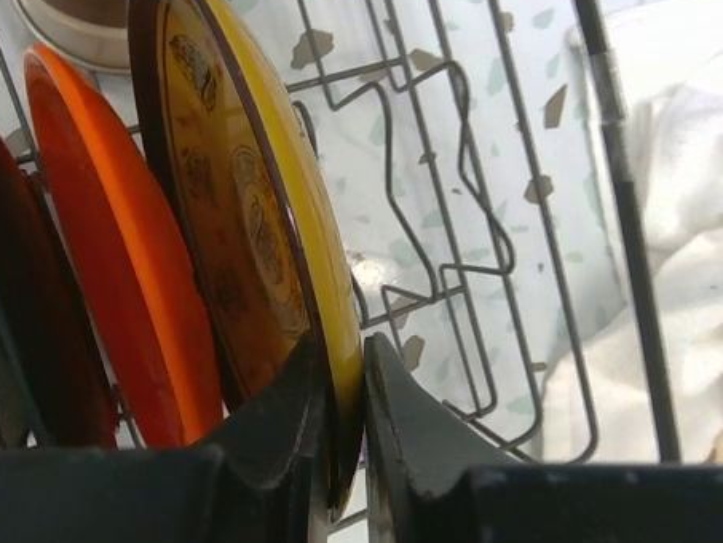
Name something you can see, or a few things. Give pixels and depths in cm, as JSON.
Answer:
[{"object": "yellow plate", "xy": [248, 179], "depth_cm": 15.6}, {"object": "rack", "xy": [604, 115], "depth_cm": 21.7}]

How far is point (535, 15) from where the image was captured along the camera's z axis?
0.33 meters

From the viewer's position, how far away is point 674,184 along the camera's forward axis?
1.069 feet

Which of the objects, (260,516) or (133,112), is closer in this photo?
(260,516)

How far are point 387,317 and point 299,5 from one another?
0.15 meters

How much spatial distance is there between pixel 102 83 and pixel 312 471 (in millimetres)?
243

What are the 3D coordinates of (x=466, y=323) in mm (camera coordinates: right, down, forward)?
(55, 27, 329)

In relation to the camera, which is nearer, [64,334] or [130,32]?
[64,334]

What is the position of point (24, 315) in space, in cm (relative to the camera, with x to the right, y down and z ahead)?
(-7.2, 0.9, 13.3)

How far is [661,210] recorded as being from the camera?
33.0cm

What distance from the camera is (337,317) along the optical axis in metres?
0.11

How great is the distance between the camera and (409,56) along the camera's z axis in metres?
0.31

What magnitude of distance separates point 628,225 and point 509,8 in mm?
162

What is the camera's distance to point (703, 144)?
1.048 ft

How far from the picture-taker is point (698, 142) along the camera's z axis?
0.32 meters

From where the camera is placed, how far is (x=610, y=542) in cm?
3.1

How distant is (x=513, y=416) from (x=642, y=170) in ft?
0.49

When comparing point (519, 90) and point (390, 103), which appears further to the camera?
point (519, 90)
